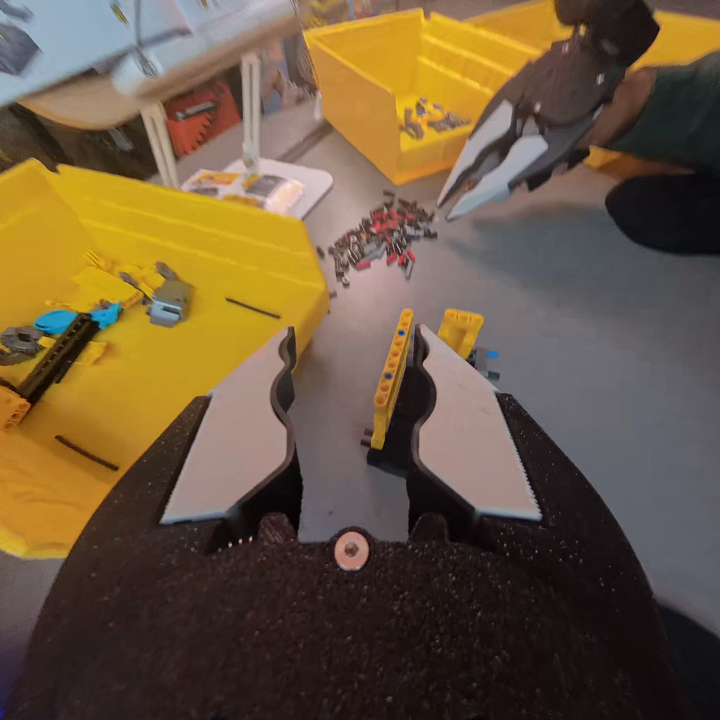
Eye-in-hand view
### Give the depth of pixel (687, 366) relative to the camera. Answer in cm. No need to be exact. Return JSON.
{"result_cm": 25}

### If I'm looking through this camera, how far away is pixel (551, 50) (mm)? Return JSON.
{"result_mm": 261}

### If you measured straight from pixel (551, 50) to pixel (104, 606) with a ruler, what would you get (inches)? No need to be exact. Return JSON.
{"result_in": 17}

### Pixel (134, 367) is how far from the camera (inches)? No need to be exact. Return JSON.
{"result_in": 11}

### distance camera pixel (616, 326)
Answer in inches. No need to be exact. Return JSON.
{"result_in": 11}

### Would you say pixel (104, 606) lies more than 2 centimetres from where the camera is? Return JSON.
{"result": true}

